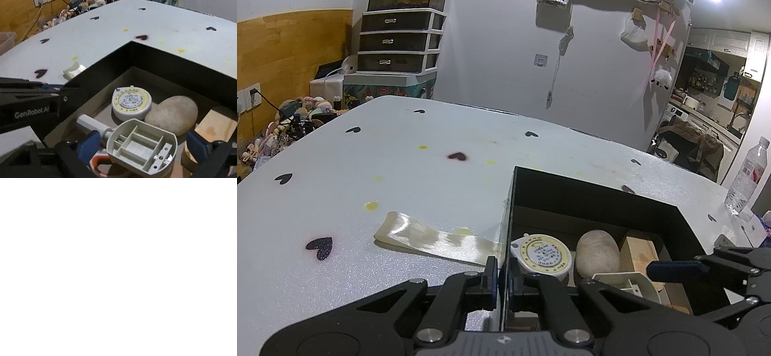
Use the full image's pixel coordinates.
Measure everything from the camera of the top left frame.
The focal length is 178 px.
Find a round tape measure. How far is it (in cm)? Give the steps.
Location: (131, 102)
Endpoints: (111, 105), (152, 100)
Apparent span = sqrt((152 - 111)**2 + (105 - 100)**2) = 41 px
Actual span ~ 5.2 cm
Distance from the camera = focal length * actual span / apparent span = 178 * 5.2 / 41 = 22.6 cm
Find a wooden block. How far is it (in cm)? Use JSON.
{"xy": [216, 125], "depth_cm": 18.5}
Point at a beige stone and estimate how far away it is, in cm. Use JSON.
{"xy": [172, 113], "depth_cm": 19.5}
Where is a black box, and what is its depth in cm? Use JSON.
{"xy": [188, 69], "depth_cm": 21.1}
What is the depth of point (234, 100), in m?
0.191
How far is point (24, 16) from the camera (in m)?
0.826
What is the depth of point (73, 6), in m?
0.925
